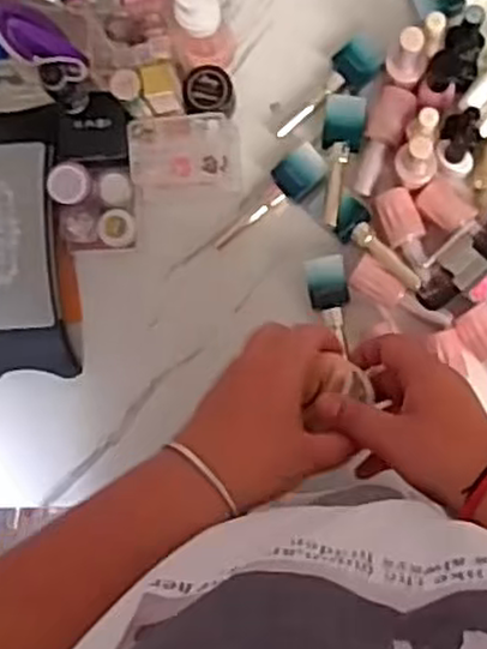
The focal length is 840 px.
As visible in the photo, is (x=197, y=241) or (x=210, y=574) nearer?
(x=210, y=574)

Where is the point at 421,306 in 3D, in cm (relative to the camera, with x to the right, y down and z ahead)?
(13.9, -1.4, 65.0)

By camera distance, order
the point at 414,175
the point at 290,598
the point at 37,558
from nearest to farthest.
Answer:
the point at 290,598 < the point at 37,558 < the point at 414,175

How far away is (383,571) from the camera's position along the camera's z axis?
1.247ft

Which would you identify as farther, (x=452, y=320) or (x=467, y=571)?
(x=452, y=320)

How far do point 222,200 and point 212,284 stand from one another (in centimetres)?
6.8

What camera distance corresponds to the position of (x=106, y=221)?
67.2cm

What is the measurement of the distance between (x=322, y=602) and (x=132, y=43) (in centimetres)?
45.5

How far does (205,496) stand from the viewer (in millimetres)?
473

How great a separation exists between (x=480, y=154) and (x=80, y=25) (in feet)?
1.037

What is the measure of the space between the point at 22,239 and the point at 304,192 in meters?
0.218

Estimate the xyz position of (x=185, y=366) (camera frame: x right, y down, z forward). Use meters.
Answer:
(-0.047, 0.035, 0.695)

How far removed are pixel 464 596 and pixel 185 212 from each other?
0.420 metres

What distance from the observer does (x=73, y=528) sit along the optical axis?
44.7 cm

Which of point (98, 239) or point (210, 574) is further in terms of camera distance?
point (98, 239)

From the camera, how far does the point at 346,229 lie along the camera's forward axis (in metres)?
0.655

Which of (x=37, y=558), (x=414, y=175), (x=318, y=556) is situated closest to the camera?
(x=318, y=556)

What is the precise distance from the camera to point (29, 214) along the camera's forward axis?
25.61 inches

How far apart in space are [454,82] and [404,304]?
0.173 metres

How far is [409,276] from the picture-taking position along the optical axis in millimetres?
641

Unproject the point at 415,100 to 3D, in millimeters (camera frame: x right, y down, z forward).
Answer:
(132, -171, 649)

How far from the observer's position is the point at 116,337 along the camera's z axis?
2.296 ft

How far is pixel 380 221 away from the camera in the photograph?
0.654m
